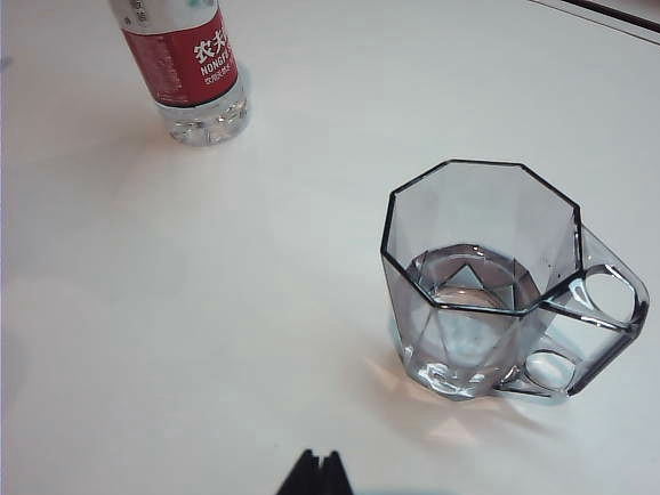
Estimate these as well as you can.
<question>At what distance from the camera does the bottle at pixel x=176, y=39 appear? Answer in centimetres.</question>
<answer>32.1 centimetres.</answer>
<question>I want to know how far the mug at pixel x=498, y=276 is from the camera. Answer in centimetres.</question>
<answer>27.5 centimetres.</answer>
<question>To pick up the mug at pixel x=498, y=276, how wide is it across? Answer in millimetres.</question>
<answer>95 millimetres.</answer>
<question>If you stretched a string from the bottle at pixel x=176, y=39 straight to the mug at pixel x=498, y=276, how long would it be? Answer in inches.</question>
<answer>9.5 inches.</answer>
